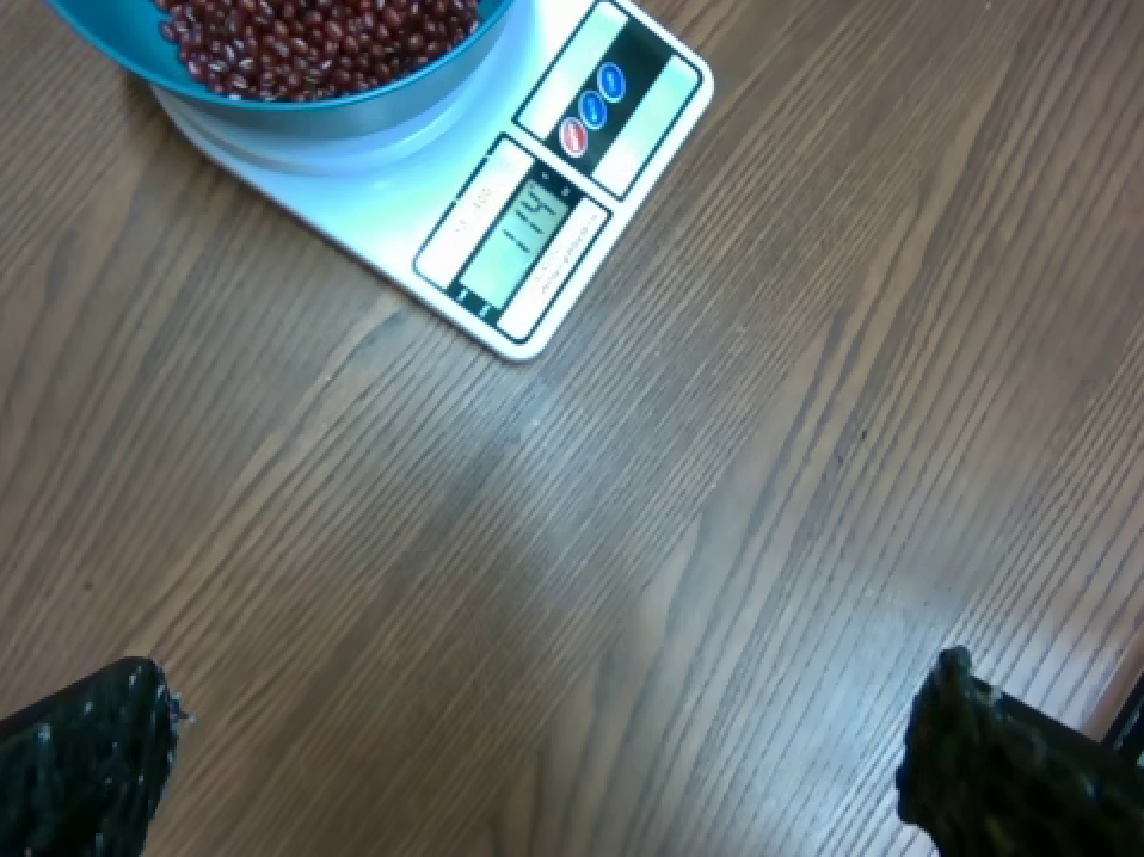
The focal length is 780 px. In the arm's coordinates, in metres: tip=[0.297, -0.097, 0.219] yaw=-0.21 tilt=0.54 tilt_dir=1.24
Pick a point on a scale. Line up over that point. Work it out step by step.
Scale: at (538, 225)
Where the gripper would land: (511, 553)
Offset right in the picture: about 0.009 m
Offset up in the picture: about 0.134 m
Picture right, in the arm's axes = (cos(yaw), sin(yaw)) = (cos(-0.21), sin(-0.21)) = (0.978, -0.208)
Picture up, in the arm's axes = (-sin(yaw), cos(yaw)) = (0.208, 0.978)
Move = offset right * picture right + offset up * picture up = 0.009 * (0.978, -0.208) + 0.134 * (0.208, 0.978) = (0.037, 0.129) m
Goal = tip + move = (0.297, -0.097) + (0.037, 0.129) = (0.334, 0.032) m
Distance to move = sqrt(0.037^2 + 0.129^2) = 0.134 m
Lined up already (within 0.02 m)? 0.134 >= 0.02, so no
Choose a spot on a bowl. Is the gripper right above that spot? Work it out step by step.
Bowl: at (302, 115)
Where the gripper would land: (511, 553)
Offset right in the picture: about -0.066 m
Offset up in the picture: about 0.138 m
Picture right, in the arm's axes = (cos(yaw), sin(yaw)) = (cos(-0.21), sin(-0.21)) = (0.978, -0.208)
Picture up, in the arm's axes = (-sin(yaw), cos(yaw)) = (0.208, 0.978)
Move = offset right * picture right + offset up * picture up = -0.066 * (0.978, -0.208) + 0.138 * (0.208, 0.978) = (-0.036, 0.149) m
Goal = tip + move = (0.297, -0.097) + (-0.036, 0.149) = (0.261, 0.052) m
Distance to move = sqrt((-0.036)^2 + 0.149^2) = 0.153 m
Lined up (within 0.02 m)? 0.153 >= 0.02, so no
